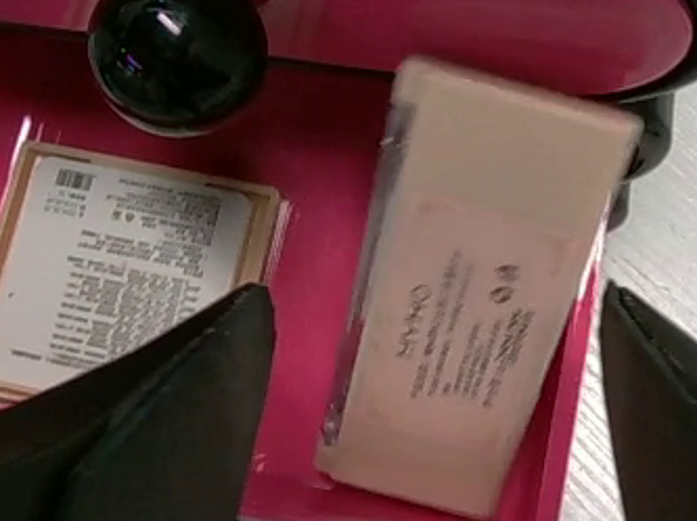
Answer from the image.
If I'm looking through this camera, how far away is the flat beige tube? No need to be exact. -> 17 centimetres
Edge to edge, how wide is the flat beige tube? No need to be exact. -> 5 centimetres
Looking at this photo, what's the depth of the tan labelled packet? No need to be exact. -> 21 centimetres
